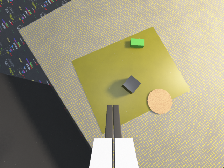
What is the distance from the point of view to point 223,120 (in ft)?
1.24

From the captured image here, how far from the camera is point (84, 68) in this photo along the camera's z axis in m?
0.40

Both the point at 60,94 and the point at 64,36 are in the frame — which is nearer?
the point at 60,94

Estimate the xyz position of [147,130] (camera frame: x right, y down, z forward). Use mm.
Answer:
(132, 170, 368)

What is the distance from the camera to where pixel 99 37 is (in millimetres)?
425

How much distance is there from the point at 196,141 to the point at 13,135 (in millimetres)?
722

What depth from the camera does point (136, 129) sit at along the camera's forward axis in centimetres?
36.7

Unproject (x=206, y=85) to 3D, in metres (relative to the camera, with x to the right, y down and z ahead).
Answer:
(0.376, 0.006, 0.397)

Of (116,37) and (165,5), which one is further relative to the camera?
(165,5)

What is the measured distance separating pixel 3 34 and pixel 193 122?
181.3cm

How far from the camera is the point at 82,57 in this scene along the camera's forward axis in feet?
1.34

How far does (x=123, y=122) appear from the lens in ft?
1.21

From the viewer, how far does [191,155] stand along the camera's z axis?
0.36m

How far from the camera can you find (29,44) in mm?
416

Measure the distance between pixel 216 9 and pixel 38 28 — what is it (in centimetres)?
80.2

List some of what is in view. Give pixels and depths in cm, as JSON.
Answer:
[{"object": "block", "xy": [131, 84], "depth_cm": 34.6}, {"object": "coaster", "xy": [159, 101], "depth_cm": 37.9}]

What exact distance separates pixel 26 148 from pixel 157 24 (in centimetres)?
78.4

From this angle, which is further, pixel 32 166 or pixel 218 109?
pixel 32 166
